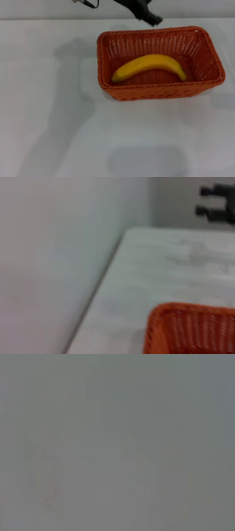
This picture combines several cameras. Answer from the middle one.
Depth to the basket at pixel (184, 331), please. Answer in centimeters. That's 34.4 cm.
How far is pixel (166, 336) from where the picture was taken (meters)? Its depth is about 0.352 m.
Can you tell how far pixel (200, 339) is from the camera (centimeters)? Roughly 34.8 cm.
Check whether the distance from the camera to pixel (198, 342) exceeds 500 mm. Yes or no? no
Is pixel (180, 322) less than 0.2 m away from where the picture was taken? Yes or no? no
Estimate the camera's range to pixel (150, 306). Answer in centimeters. Pixel (150, 306) sits about 45.0 cm away.
